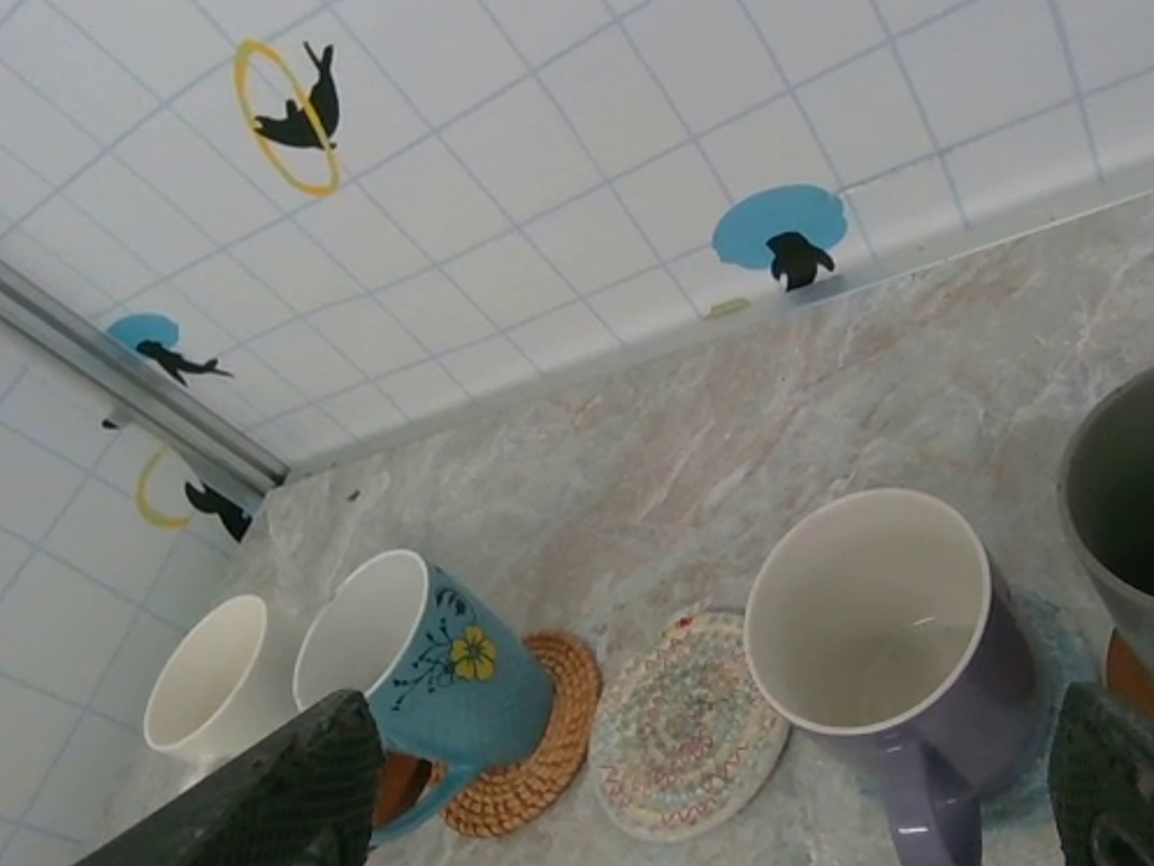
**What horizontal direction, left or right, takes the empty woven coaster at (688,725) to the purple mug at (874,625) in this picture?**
right

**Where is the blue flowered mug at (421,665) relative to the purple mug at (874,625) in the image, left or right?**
left

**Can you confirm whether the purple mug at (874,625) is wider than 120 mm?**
no

